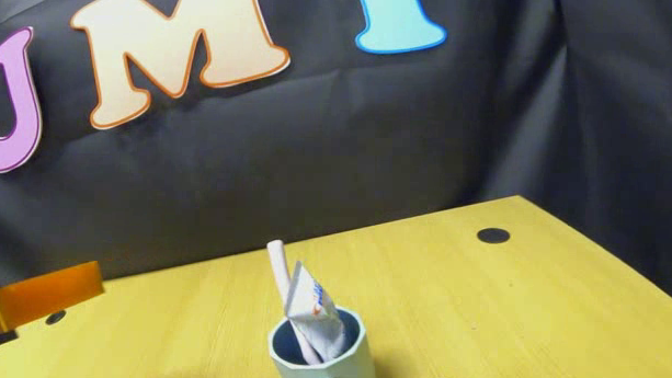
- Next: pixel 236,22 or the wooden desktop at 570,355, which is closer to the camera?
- The wooden desktop at 570,355.
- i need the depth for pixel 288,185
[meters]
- 0.636 meters.
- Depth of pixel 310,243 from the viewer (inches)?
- 25.4 inches.
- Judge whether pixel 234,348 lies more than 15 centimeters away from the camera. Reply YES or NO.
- YES.
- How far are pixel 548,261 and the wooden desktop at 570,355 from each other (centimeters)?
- 20.1 centimeters.
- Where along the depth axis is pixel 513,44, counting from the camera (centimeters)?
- 61.3 centimeters.
